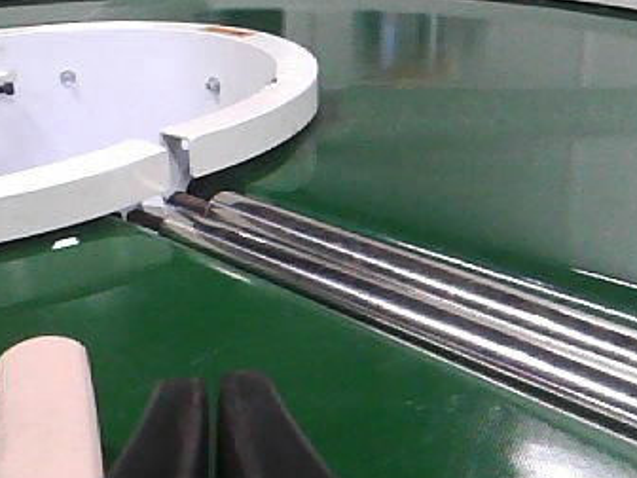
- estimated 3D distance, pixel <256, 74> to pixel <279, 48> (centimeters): 3
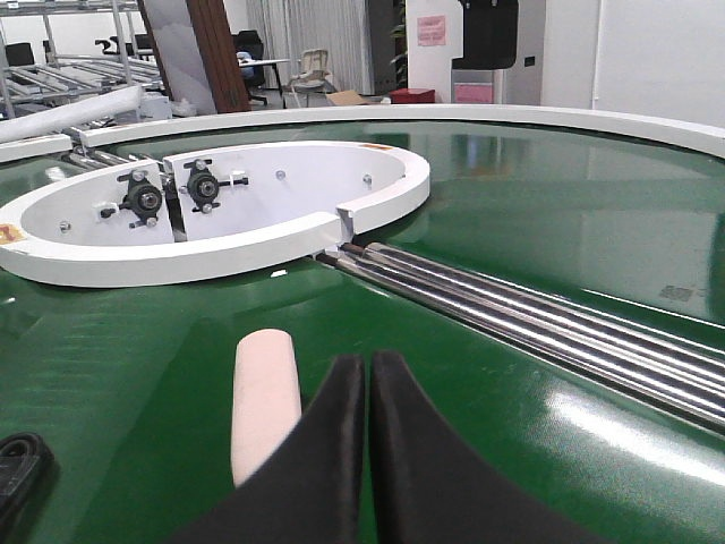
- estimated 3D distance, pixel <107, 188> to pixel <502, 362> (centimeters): 79
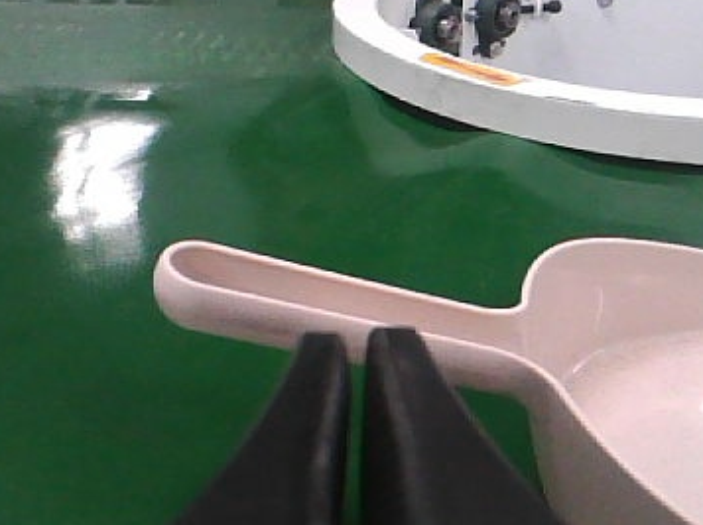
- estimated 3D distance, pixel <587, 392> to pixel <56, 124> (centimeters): 42
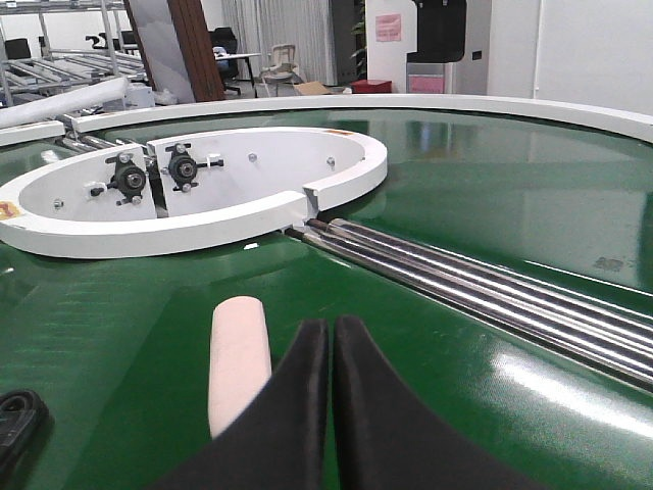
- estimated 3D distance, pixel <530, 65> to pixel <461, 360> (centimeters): 319
